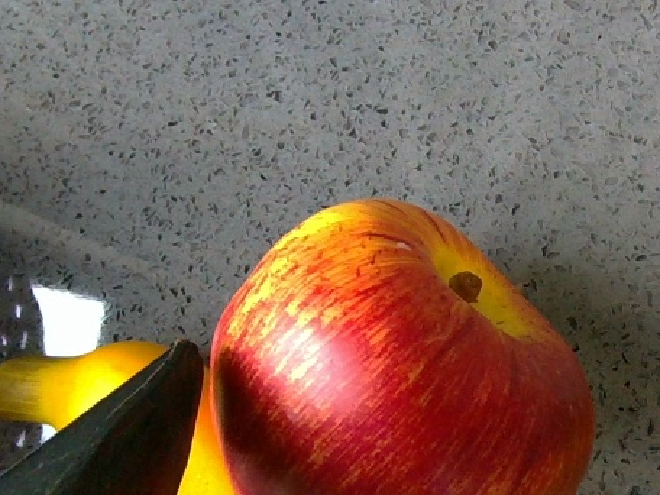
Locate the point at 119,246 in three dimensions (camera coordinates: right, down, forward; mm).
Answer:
(-65, 0, 184)

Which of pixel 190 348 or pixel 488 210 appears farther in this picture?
pixel 488 210

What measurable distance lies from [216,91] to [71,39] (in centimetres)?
6.0

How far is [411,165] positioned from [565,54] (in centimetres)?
6.1

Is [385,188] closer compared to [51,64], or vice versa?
[385,188]

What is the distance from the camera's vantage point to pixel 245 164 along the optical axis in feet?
0.603

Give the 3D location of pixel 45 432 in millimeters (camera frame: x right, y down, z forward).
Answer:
(-82, 53, 174)

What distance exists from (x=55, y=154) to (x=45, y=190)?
13mm

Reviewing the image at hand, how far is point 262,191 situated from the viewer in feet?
0.591

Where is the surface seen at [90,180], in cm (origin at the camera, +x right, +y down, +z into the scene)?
(-7.7, -2.2, 19.3)

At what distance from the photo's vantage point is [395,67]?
18.3 centimetres

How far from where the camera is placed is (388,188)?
17.3cm

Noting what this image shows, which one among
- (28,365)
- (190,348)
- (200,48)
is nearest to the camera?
(190,348)

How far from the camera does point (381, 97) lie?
0.181 m

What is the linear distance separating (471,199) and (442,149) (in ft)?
0.059

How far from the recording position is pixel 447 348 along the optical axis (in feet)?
0.271

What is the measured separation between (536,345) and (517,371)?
0.46 inches

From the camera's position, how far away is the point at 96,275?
18.3 centimetres

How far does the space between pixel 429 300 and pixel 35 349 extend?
142 mm

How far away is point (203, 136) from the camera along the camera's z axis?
0.620 ft

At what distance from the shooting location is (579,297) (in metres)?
0.156

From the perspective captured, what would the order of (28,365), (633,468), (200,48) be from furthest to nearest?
1. (200,48)
2. (28,365)
3. (633,468)

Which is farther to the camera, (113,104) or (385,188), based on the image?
(113,104)
